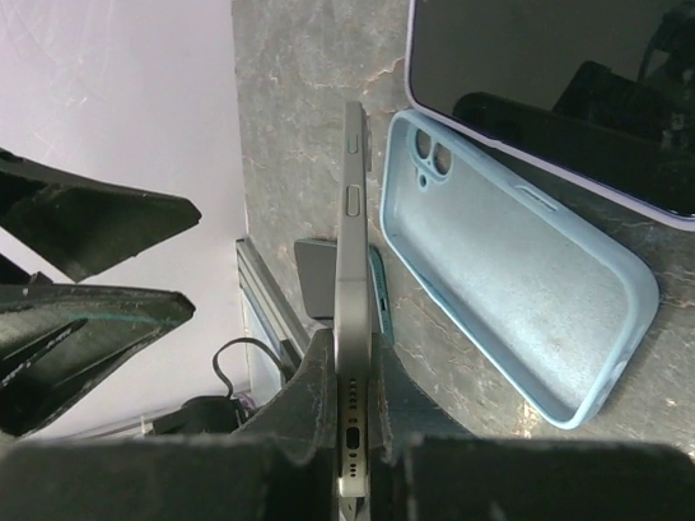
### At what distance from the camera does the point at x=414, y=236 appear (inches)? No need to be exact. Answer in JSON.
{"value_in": 11}

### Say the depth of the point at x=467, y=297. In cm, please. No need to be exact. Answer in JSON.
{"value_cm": 24}

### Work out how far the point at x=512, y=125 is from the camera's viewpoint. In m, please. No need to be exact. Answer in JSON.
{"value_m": 0.17}

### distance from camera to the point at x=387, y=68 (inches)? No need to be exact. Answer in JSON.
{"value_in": 10}

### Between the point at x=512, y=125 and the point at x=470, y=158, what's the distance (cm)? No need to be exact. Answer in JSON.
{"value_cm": 3}

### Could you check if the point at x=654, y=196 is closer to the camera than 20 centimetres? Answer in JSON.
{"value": true}

